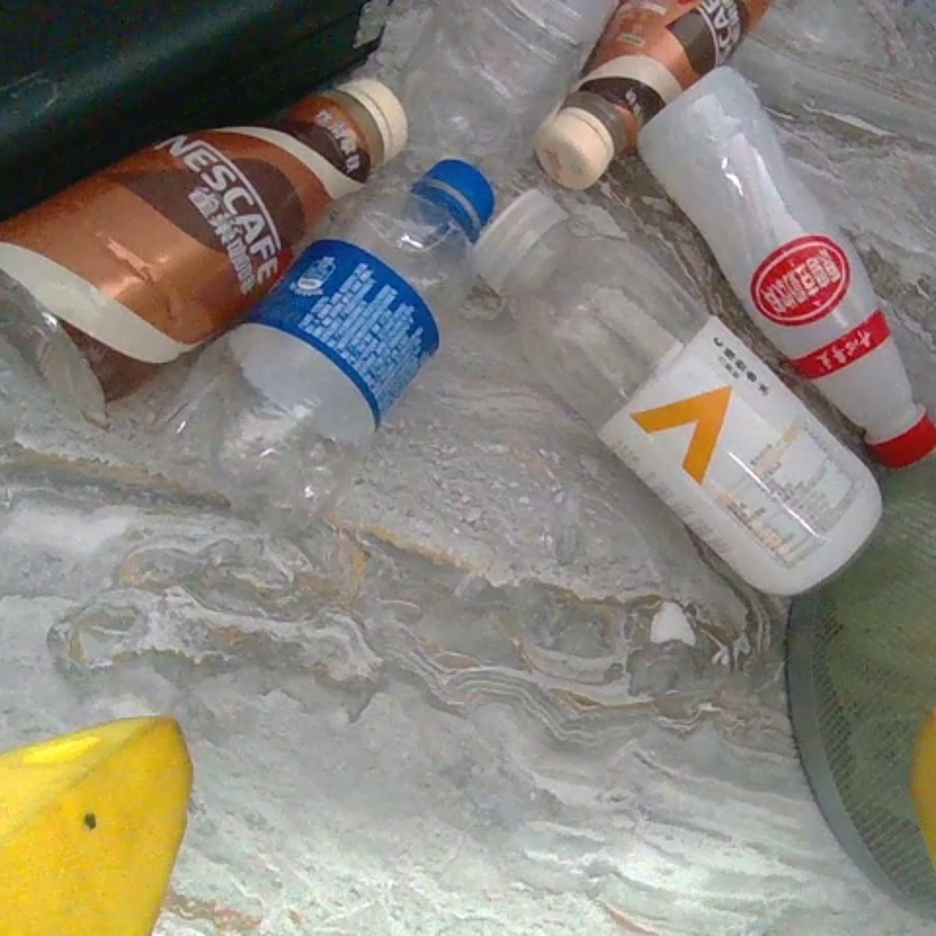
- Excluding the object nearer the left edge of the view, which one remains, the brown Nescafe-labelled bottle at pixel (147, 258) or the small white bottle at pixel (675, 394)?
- The small white bottle
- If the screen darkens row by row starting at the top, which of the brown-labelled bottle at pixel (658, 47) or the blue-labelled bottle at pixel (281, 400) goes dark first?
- The brown-labelled bottle
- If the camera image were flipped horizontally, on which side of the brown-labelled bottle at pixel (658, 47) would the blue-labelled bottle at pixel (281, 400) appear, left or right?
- Right
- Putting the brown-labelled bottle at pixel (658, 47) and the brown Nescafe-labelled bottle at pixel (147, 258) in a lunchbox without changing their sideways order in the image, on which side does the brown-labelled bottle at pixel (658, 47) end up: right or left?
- Right
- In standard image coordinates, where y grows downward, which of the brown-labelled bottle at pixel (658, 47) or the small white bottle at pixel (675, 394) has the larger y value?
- The small white bottle
